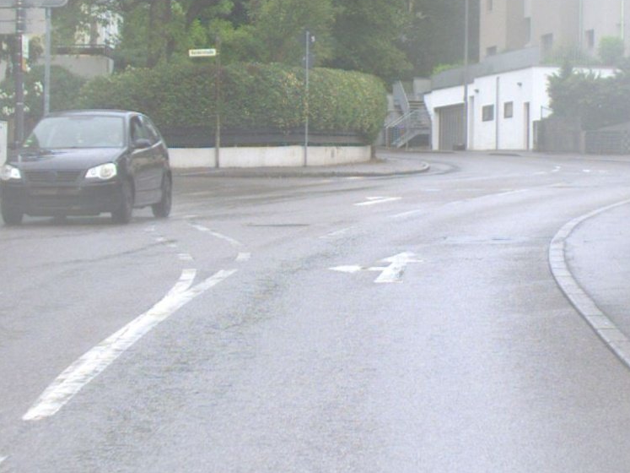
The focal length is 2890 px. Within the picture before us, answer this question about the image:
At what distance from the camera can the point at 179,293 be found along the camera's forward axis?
2250cm

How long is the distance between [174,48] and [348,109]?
16.4 ft

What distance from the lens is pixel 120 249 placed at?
2953cm

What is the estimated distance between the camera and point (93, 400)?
48.1 ft

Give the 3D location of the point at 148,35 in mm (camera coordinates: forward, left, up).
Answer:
(70609, 4059, 4873)

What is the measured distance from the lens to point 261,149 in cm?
6639

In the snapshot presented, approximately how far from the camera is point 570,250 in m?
29.0

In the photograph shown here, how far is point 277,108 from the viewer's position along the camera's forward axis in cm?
6655

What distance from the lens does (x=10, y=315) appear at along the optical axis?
2046cm

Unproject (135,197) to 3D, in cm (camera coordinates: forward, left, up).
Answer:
(3658, 227, 50)

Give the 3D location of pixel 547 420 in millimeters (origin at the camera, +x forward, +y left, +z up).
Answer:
(13978, -1123, -876)

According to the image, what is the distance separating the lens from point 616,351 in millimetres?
17913

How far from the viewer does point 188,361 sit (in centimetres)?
1666
